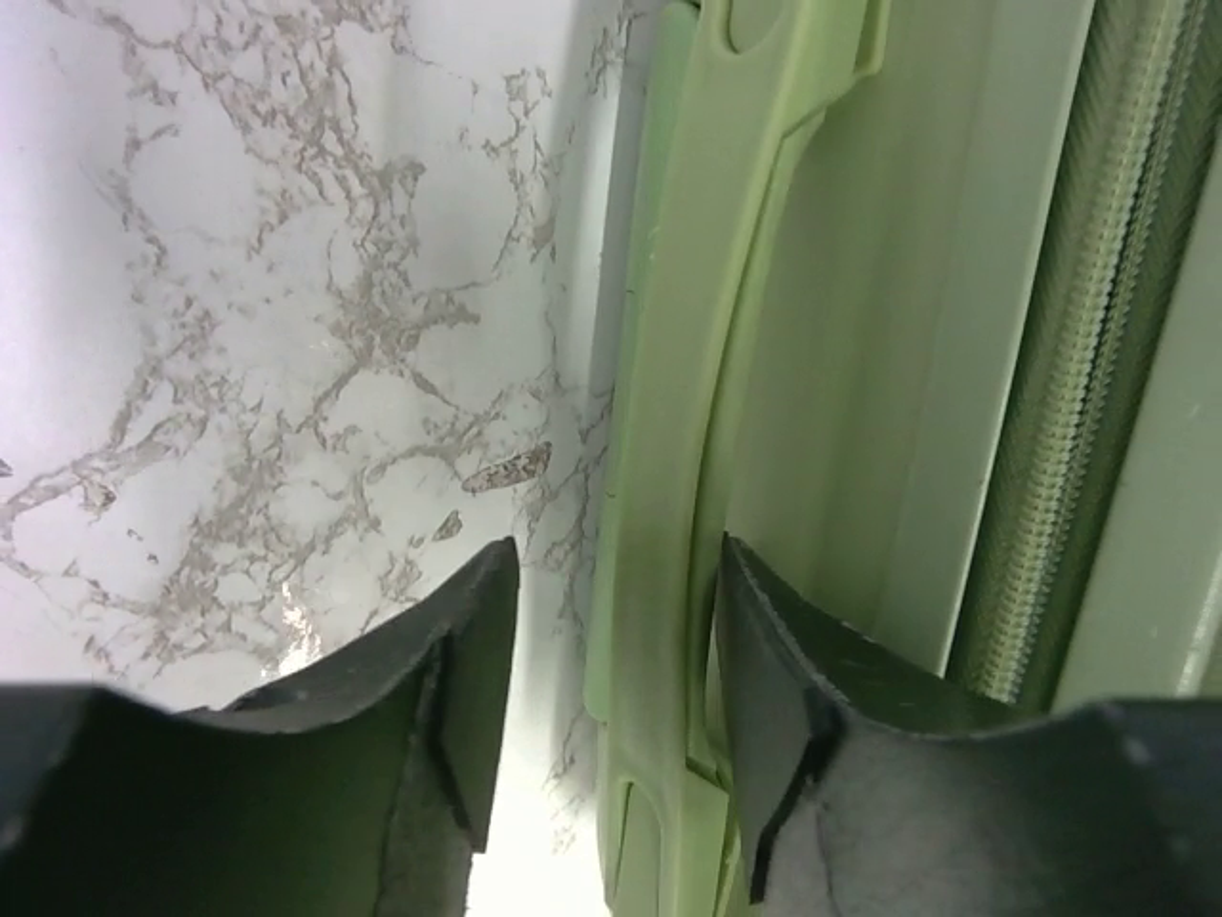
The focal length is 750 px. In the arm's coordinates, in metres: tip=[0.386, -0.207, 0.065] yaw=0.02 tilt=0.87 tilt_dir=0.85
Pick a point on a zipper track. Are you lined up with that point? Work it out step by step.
Zipper track: pixel (1142, 119)
Where the gripper would land if lowered straight down: (482, 488)
Error right in the picture ≈ 0.026 m
Error up in the picture ≈ 0.073 m
Picture right, in the arm's axes = (cos(yaw), sin(yaw)) = (cos(0.02), sin(0.02)) = (1.000, 0.020)
Picture up, in the arm's axes = (-sin(yaw), cos(yaw)) = (-0.020, 1.000)
Move = error right × picture right + error up × picture up = 0.026 × (1.000, 0.020) + 0.073 × (-0.020, 1.000) = (0.025, 0.074) m
New position = tip + move = (0.386, -0.207) + (0.025, 0.074) = (0.411, -0.133) m
Distance to move = √(0.025² + 0.074²) = 0.078 m
Lined up (within 0.02 m)? 0.078 ≥ 0.02, so no
